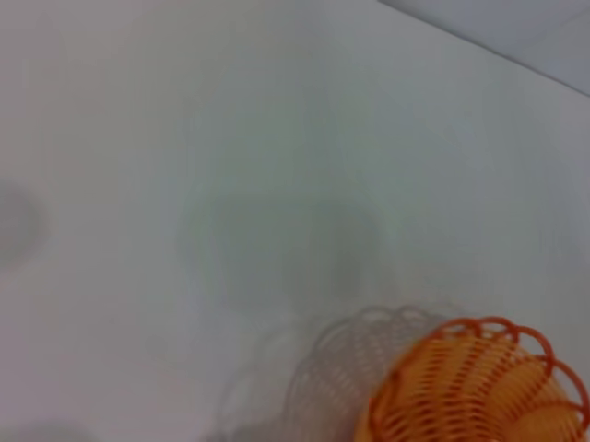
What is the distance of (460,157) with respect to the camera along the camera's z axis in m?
0.384

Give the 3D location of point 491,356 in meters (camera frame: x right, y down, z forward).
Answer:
(0.098, 0.065, 0.274)

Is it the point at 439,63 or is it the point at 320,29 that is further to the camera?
the point at 439,63

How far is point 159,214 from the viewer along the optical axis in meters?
0.220

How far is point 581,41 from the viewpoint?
484 mm

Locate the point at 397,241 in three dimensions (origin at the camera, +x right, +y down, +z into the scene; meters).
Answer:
(0.061, 0.010, 0.313)

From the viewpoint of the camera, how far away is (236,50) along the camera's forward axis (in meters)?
0.274

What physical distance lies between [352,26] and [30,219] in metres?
0.233

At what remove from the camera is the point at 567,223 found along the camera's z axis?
0.466 m

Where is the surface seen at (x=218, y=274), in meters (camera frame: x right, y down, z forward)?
(-0.029, 0.021, 0.230)

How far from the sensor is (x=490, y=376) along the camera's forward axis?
0.280 meters

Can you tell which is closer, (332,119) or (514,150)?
(332,119)

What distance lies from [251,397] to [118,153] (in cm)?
10.9

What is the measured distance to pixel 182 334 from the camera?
0.694ft

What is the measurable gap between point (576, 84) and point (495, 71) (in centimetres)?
16.2

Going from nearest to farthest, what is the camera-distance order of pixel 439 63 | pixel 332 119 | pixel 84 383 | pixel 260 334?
pixel 84 383 < pixel 260 334 < pixel 332 119 < pixel 439 63

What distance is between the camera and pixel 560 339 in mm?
401

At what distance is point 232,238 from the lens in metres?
0.240

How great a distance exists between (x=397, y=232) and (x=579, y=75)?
0.355 m

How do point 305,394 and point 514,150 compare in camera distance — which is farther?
point 514,150

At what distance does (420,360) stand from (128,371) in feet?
0.410

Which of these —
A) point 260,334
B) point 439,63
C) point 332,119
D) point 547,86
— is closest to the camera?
point 260,334

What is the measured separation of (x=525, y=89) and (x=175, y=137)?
1.195 ft
